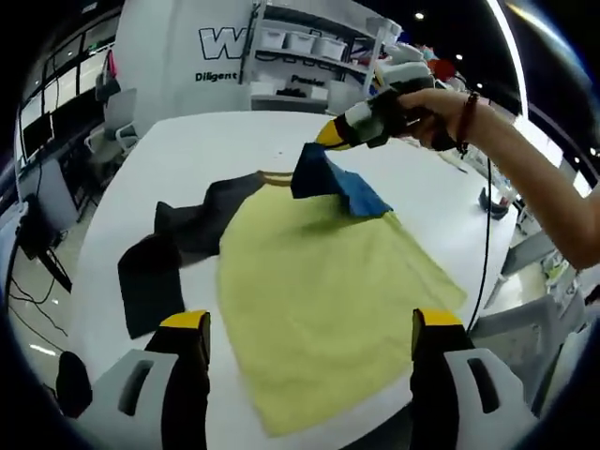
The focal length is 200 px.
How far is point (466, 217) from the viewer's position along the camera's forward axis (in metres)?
0.50

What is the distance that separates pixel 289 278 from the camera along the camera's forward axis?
24.7 cm

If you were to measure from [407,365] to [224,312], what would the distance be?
0.23 meters

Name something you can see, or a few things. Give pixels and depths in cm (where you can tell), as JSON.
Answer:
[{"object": "blue sleeve", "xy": [337, 183]}, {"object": "dark grey sleeve", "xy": [164, 258], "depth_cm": 21.9}]

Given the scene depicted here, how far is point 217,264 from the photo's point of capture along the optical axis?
0.24 meters

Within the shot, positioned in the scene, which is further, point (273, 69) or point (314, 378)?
point (273, 69)

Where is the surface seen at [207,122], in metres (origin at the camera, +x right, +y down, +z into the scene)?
(-0.413, -0.437, 0.694)

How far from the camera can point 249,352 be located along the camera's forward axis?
17.1 centimetres

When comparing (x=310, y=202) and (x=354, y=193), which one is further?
(x=354, y=193)

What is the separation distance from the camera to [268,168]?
0.45 m

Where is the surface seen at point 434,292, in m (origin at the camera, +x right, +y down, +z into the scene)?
(0.215, 0.111, 0.264)

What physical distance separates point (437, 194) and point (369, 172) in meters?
0.27

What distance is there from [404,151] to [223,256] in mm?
956

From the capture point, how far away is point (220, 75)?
1.79 m

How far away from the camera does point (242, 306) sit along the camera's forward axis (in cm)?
20.8

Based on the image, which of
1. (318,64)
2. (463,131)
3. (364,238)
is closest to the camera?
(463,131)

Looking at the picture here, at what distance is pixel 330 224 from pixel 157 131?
2.606 ft

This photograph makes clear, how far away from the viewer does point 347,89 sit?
6.898 ft
